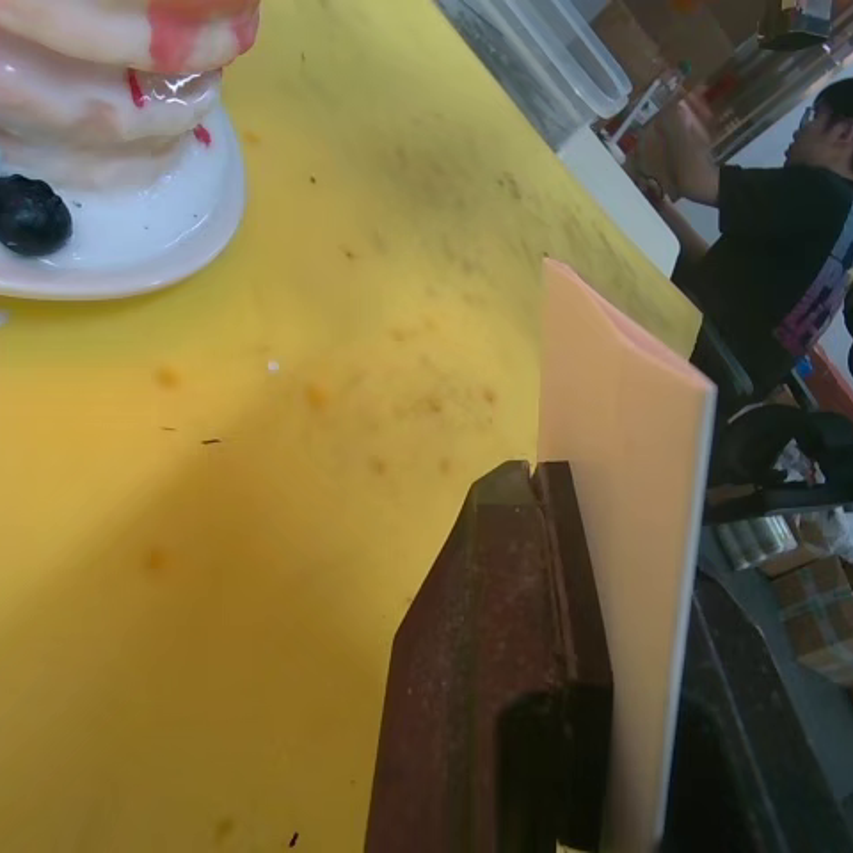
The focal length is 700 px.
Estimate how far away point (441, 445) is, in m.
0.199
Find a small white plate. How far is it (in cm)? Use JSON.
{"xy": [139, 240], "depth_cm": 14.1}
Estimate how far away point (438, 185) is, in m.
0.284
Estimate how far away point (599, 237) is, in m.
0.408
